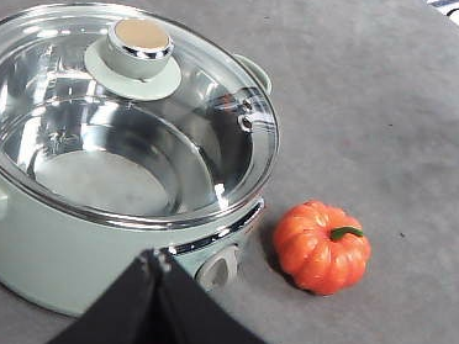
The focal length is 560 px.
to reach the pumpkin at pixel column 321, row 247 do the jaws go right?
yes

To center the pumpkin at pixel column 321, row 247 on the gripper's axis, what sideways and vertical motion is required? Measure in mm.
141 mm to the right / 167 mm down

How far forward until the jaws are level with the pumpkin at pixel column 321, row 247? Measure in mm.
about 302 mm

